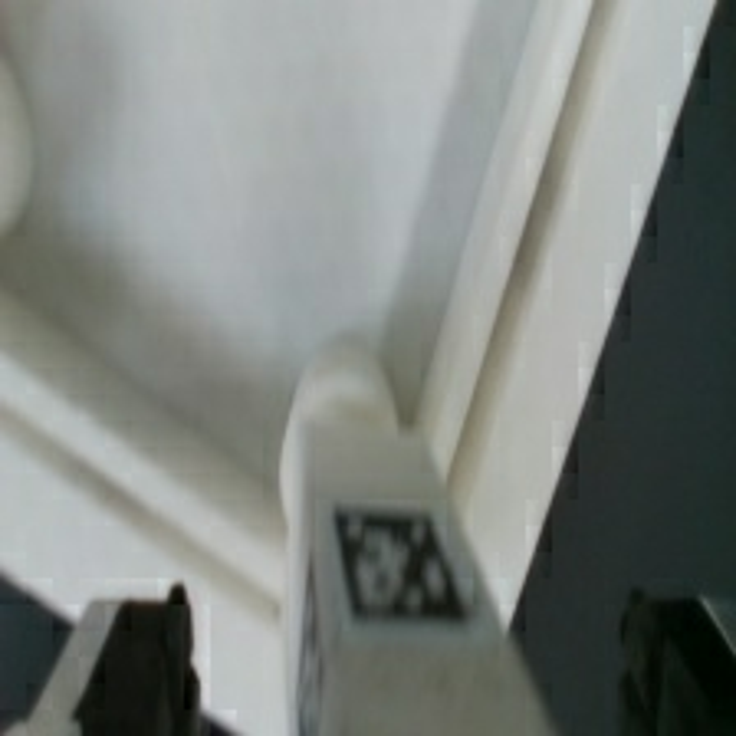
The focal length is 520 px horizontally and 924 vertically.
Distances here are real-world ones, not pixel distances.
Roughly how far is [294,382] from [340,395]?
0.095ft

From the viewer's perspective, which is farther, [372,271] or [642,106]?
[372,271]

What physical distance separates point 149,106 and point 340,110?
0.05 m

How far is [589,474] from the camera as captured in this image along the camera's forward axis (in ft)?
0.56

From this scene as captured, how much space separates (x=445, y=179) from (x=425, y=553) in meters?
0.09

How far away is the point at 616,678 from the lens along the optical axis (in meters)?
0.18

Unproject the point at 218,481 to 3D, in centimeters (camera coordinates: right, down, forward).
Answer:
(-4.3, 1.9, 14.4)

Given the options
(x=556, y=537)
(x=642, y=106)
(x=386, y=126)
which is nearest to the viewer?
(x=642, y=106)

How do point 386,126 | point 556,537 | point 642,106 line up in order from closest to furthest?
point 642,106
point 386,126
point 556,537

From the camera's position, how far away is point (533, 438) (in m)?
0.14

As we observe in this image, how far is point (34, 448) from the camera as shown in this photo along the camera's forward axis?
130mm

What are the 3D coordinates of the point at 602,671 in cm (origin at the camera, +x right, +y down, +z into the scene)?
(7.9, 6.0, 17.9)

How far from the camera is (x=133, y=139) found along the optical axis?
0.480ft

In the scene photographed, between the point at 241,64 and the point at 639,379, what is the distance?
0.441 ft

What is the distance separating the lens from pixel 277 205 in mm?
151

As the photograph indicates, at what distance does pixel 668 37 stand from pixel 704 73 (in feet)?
0.14

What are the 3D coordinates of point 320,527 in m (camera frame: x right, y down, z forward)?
(-0.009, 0.015, 0.085)

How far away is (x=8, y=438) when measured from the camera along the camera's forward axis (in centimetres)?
13.0

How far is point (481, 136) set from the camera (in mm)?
153

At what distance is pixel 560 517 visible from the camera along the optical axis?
0.17 m

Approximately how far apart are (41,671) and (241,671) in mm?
75

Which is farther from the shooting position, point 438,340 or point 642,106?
point 438,340
